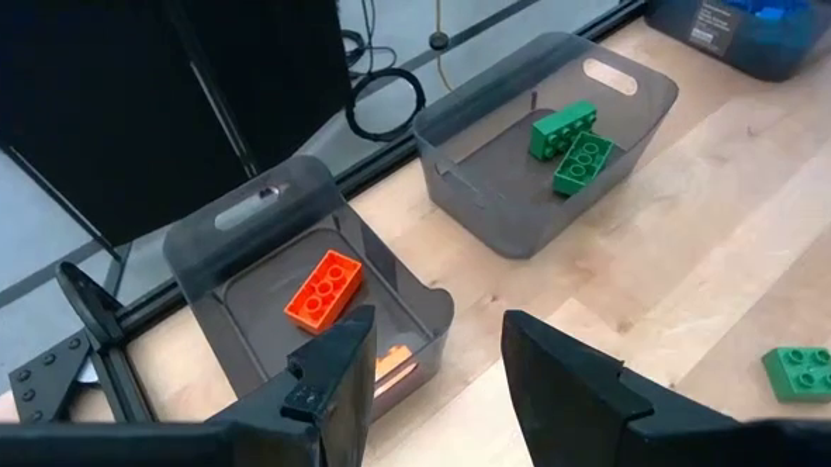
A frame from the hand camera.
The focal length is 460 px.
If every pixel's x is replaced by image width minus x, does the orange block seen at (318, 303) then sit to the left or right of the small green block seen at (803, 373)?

Right

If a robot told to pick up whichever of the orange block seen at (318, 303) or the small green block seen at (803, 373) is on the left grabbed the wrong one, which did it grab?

The small green block

